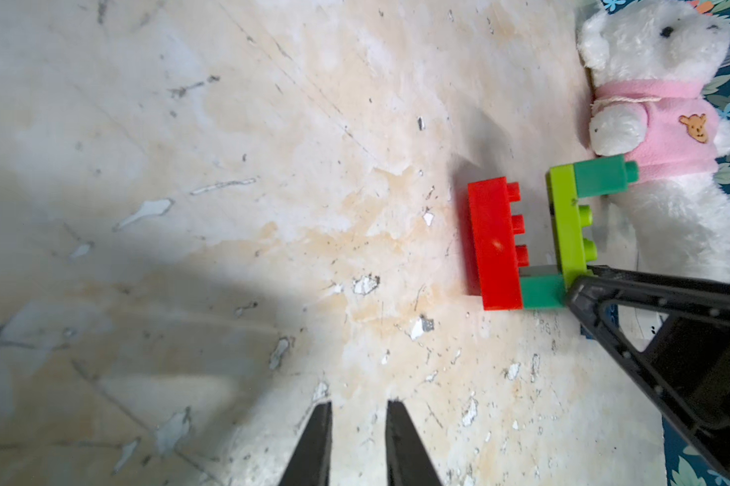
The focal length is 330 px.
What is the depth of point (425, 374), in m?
0.158
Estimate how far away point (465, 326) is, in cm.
18.5
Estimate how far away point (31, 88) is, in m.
0.077
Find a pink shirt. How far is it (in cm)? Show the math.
Location: (675, 151)
Opposite edges: (652, 80), (665, 177)
Size in the image = sqrt((665 - 652)^2 + (177 - 80)^2) = 98 px
Real size: about 10.0 cm
Distance from the camera = focal length * real size / size in the image = 330 * 10.0 / 98 = 33.7 cm
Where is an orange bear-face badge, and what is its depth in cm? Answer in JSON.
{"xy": [695, 122], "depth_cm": 35.2}
